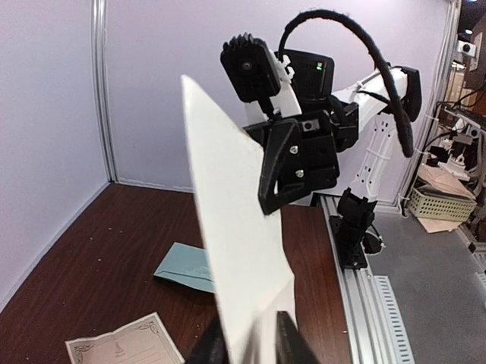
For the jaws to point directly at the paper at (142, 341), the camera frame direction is down.
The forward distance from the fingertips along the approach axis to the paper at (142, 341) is 155 mm.
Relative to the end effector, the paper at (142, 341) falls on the left.
